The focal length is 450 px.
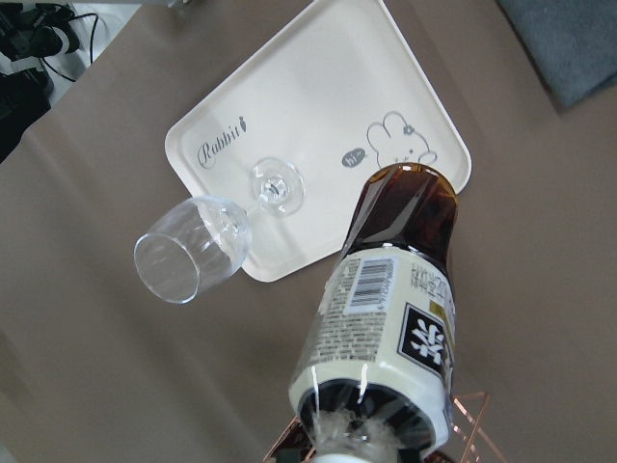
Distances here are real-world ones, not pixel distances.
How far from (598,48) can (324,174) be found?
0.866ft

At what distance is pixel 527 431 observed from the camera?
20.78 inches

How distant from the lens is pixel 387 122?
0.44m

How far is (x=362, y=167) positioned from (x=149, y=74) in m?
0.27

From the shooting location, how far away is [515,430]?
53.4 cm

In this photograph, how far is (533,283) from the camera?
0.45m

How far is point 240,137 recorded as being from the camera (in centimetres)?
50.6

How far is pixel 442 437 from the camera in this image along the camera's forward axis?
6.44 inches

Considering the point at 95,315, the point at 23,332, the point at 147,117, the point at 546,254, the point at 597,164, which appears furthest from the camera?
the point at 23,332

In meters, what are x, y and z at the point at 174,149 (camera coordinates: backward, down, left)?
(-0.542, -0.097, 0.164)

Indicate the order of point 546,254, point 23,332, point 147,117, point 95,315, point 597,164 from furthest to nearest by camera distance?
point 23,332
point 95,315
point 147,117
point 546,254
point 597,164

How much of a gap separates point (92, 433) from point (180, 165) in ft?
2.33

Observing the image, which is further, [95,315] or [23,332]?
[23,332]

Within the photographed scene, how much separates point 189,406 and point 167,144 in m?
0.47

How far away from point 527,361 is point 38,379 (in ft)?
3.07

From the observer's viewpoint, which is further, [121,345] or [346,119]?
[121,345]

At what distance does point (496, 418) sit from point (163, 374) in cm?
52.4

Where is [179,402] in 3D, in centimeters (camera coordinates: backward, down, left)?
(-77.3, 29.9, 22.5)

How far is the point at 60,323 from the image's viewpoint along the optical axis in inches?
31.93

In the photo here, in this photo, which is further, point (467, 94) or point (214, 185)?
point (214, 185)

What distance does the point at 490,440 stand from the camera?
554mm

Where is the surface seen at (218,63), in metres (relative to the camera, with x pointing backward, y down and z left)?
(-0.480, -0.180, 0.098)

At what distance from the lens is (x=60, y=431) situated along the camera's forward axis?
0.99 meters
